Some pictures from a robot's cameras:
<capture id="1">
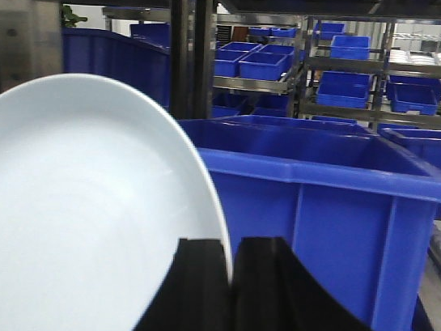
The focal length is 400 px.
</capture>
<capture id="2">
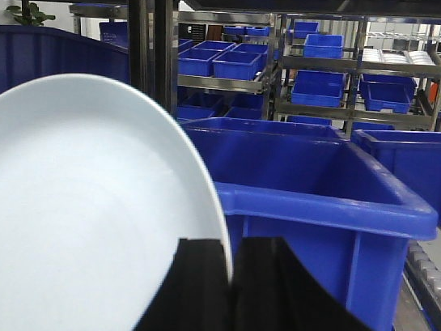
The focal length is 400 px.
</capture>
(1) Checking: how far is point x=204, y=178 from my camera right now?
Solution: Around 14.6 cm.
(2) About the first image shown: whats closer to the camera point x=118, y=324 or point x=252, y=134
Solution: That would be point x=118, y=324.
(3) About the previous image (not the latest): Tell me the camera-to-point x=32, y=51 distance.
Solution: Depth: 44.6 cm.
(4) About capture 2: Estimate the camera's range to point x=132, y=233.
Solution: Roughly 15.1 cm from the viewpoint.
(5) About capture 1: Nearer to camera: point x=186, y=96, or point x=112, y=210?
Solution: Point x=112, y=210 is closer.
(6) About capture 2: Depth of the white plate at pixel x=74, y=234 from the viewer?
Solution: It's roughly 15.7 cm from the lens.
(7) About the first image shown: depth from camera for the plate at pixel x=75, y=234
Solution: Estimated at 15.8 cm.
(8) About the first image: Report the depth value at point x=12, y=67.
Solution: I'd say 44.7 cm.
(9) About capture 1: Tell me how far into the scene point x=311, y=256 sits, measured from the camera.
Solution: 31.6 cm, roughly.
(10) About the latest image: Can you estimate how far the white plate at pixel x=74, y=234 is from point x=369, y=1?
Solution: That's roughly 95.9 cm.
